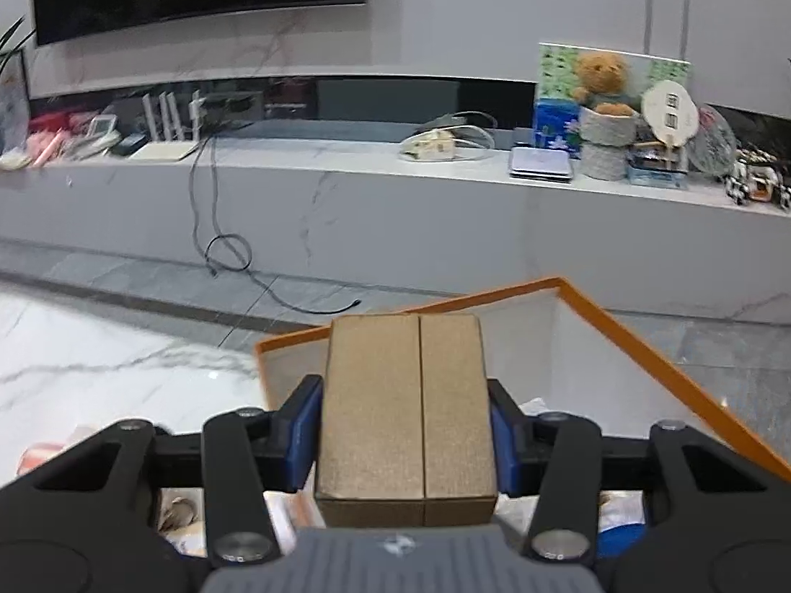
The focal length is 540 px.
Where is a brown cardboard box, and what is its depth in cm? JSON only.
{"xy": [406, 435], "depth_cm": 11.5}
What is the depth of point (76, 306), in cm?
129.3
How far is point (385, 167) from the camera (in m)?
1.275
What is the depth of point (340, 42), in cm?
136.8
